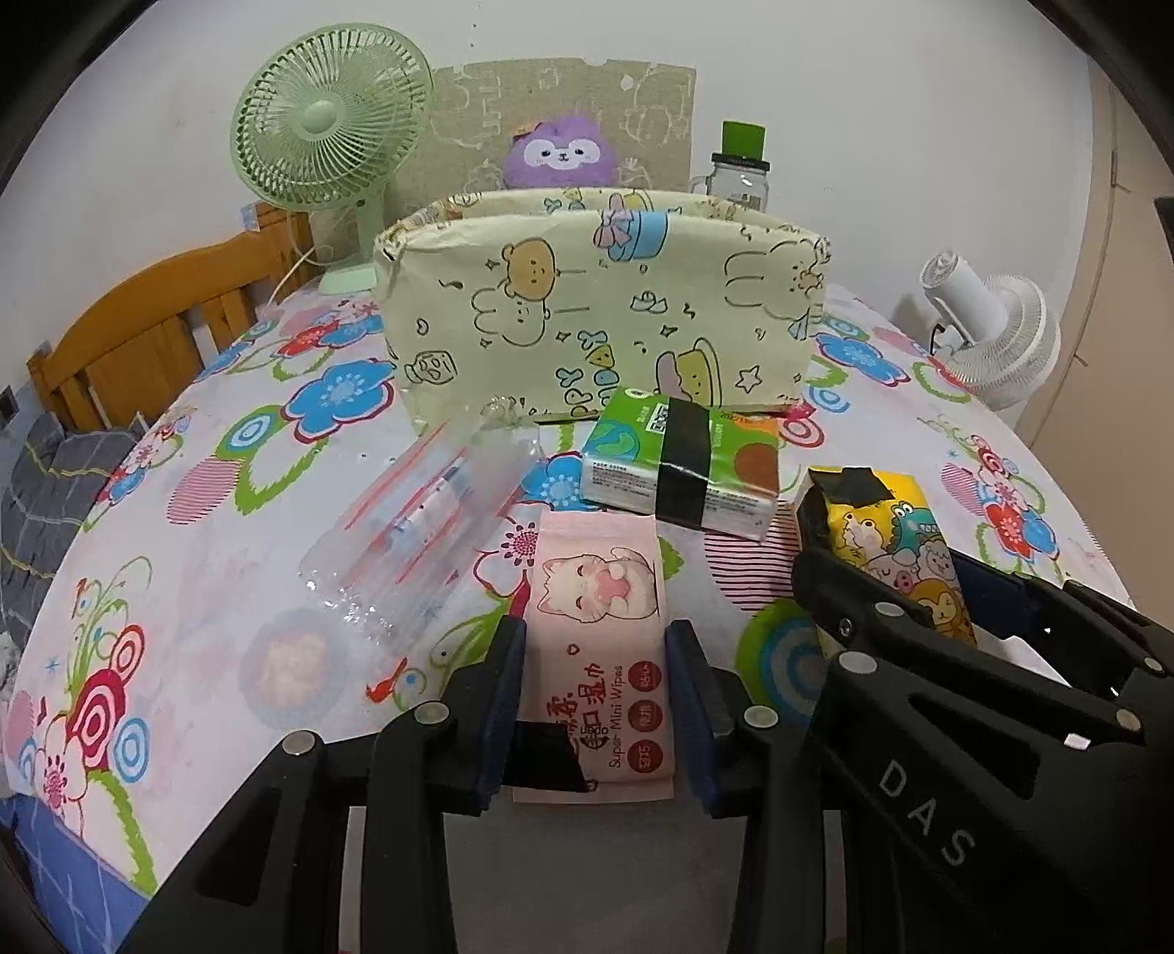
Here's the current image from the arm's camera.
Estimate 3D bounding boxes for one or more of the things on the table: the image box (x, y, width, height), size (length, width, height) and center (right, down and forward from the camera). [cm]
- clear plastic bag: [299, 402, 243, 253]; [10.0, 3.6, 2.6]; [-5.4, 1.2, 15.3] cm

